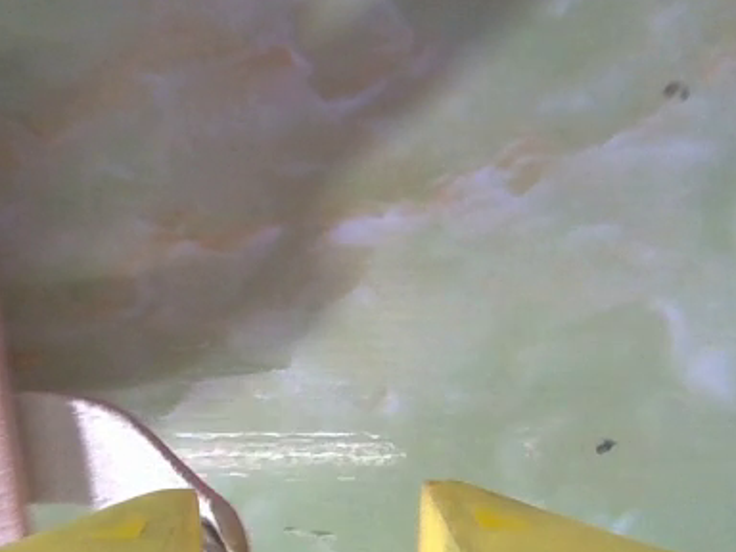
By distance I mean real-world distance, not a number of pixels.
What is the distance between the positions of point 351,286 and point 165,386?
1.66 inches

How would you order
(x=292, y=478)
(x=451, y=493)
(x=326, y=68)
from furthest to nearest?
(x=292, y=478) → (x=326, y=68) → (x=451, y=493)

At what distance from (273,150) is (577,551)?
87mm

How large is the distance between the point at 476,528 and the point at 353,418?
0.075 meters

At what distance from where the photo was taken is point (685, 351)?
0.156m

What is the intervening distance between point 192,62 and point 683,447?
0.125 metres

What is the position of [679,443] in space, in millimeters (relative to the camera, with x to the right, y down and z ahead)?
(64, 34, 162)

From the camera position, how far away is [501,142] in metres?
0.140

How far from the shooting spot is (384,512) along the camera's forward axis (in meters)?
0.160

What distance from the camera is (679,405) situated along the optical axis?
0.159 meters

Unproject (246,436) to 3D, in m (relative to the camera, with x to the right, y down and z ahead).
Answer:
(-0.025, 0.032, 0.152)

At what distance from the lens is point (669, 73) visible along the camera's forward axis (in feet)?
0.456

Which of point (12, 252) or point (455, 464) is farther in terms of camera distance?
point (455, 464)

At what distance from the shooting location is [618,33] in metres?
0.136

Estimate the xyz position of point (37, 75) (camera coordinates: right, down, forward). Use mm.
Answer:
(-60, -36, 128)

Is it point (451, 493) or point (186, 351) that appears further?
point (186, 351)

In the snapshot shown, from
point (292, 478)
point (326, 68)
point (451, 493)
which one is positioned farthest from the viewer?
point (292, 478)

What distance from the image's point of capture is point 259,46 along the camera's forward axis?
130 millimetres

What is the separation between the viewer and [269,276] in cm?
14.3

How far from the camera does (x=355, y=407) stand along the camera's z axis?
15.3cm

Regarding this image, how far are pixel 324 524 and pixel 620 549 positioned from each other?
94mm

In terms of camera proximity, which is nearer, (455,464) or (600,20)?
(600,20)
